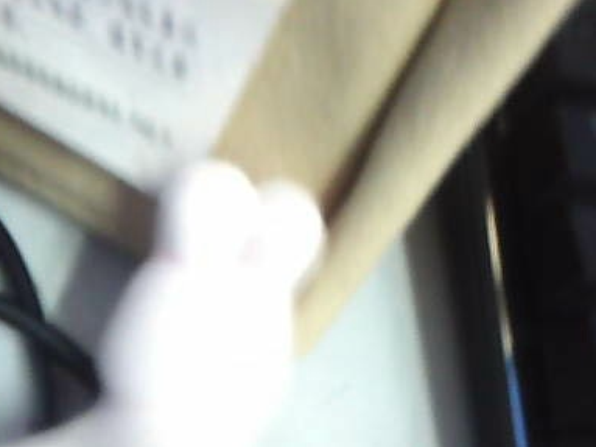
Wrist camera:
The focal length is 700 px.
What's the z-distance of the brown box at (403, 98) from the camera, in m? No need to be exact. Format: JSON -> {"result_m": 0.08}
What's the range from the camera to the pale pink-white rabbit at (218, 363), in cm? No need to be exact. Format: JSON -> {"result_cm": 8}
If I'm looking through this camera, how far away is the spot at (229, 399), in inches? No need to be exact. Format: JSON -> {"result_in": 3}
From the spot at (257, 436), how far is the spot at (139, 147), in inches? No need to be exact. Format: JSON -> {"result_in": 2}
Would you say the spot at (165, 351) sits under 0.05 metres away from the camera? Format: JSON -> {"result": false}
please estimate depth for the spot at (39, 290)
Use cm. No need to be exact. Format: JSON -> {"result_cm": 11}
